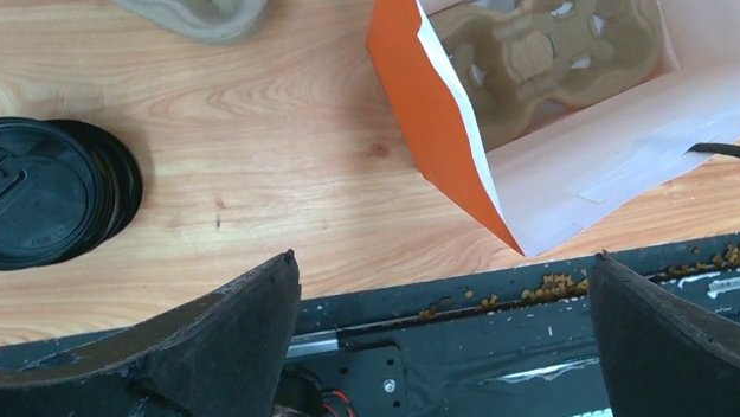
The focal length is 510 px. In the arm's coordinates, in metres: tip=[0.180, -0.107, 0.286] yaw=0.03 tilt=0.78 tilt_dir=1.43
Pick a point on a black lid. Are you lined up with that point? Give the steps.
Black lid: at (19, 184)
Going straight down, the gripper lands at: (388, 181)
Gap right in the image ≈ -0.233 m
Gap up in the image ≈ 0.004 m
Image right, in the arm's axes = (cos(yaw), sin(yaw)) = (cos(0.03), sin(0.03)) = (1.000, 0.030)
Image up, in the arm's axes = (-sin(yaw), cos(yaw)) = (-0.030, 1.000)
Move = gap right × image right + gap up × image up = -0.233 × (1.000, 0.030) + 0.004 × (-0.030, 1.000) = (-0.233, -0.003) m
New position = tip + move = (0.180, -0.107) + (-0.233, -0.003) = (-0.053, -0.110) m
Distance to move = √((-0.233)² + (-0.003)²) = 0.233 m
Lined up (within 0.02 m)? 0.233 ≥ 0.02, so no
